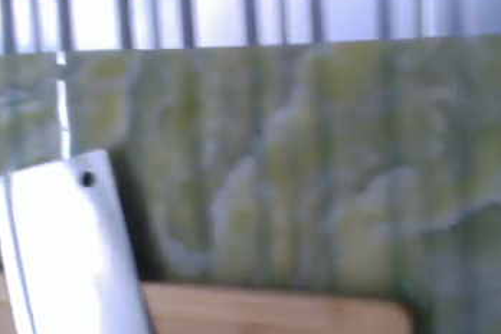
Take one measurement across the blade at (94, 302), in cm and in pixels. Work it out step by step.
Actual size ≈ 8.3 cm
Endpoints: (16, 322), (139, 291)
Apparent size = √((139 − 16)² + (322 − 291)²) = 127 px
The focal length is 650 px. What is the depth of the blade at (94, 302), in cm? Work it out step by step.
Distance = focal length × actual size / apparent size = 650 × 8.3 / 127 = 42.5 cm
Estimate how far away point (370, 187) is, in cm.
38.2
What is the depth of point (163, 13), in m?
0.398
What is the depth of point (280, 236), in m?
0.395
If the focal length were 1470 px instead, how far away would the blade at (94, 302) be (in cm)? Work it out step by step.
Distance = focal length × actual size / apparent size = 1470 × 8.3 / 127 = 96.1 cm
